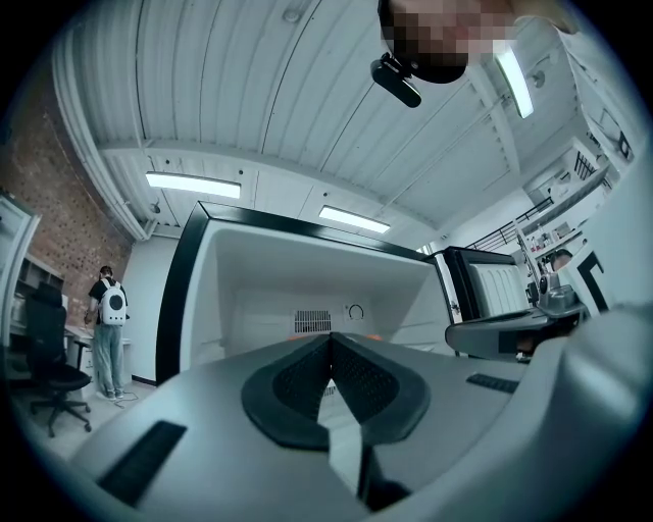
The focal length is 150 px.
Q1. Which of the surface at 445,229 and the surface at 215,300 is at the front, depth-wise?
A1. the surface at 215,300

Q2. Estimate the distance from the camera to the surface at 283,245. [metres]
A2. approx. 0.17 m

Q3. Check if the surface at 450,239 is closer to camera than the surface at 431,261. Answer yes or no.
A3. no

Q4. depth from camera for the surface at 425,224
[metres]
A4. approx. 2.67 m

